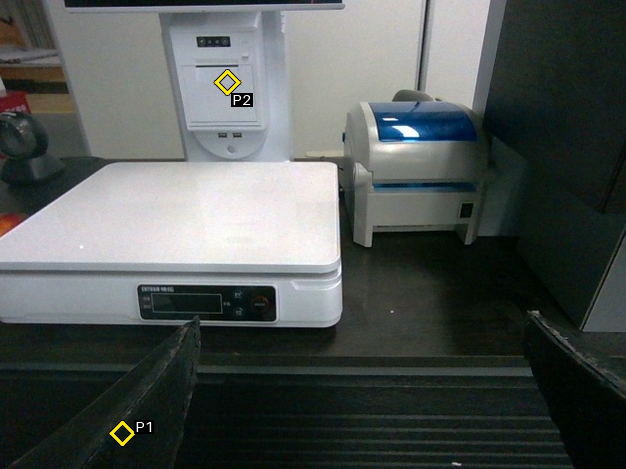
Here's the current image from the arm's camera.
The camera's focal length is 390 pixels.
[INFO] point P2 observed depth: 58.1 cm
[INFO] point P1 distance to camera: 6.8 cm
